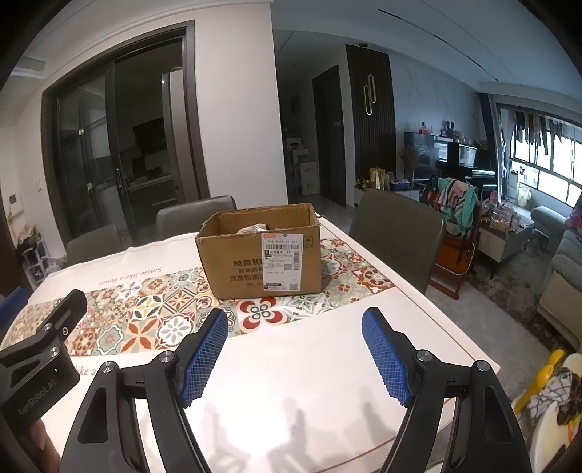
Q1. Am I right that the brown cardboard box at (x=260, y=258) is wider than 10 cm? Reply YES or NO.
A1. YES

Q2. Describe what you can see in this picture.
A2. Your black gripper fingers with blue pads reach over a dining table with a patterned runner and an open cardboard box, with chairs around it and a living area with windows in the background.

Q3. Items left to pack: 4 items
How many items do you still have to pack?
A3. 4 items

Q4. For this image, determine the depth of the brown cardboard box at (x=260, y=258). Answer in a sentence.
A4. From where the picture was taken, the brown cardboard box at (x=260, y=258) is about 41.5 cm away.

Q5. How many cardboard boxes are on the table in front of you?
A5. There is one cardboard box on the table.

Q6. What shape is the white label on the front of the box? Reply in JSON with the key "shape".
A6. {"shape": "rectangular"}

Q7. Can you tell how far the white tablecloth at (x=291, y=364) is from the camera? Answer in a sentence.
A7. The z-distance from the camera to the white tablecloth at (x=291, y=364) is 31.7 cm.

